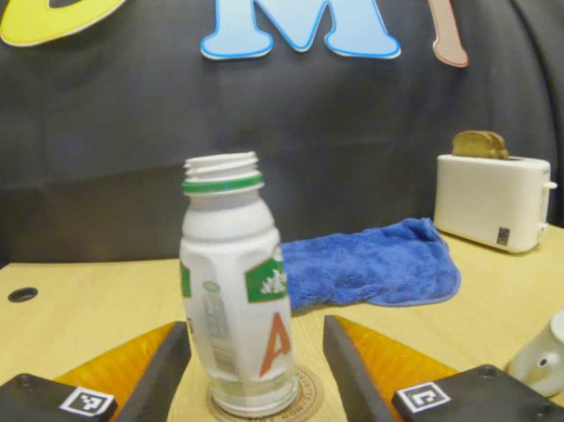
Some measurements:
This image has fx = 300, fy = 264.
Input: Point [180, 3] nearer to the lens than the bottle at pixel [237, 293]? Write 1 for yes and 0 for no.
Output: 0
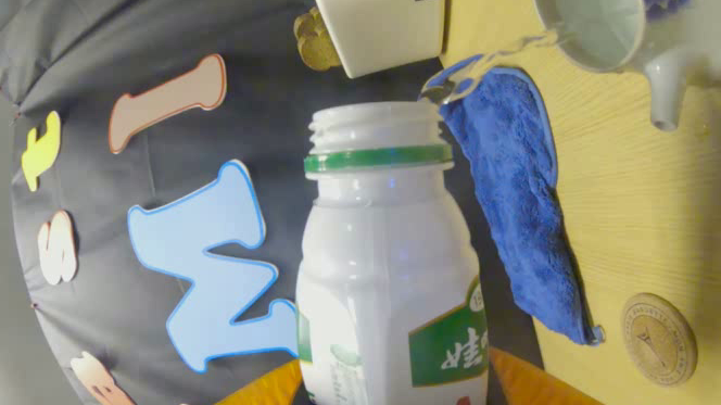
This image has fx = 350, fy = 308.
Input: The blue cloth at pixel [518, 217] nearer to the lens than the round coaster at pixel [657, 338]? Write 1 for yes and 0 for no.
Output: 0
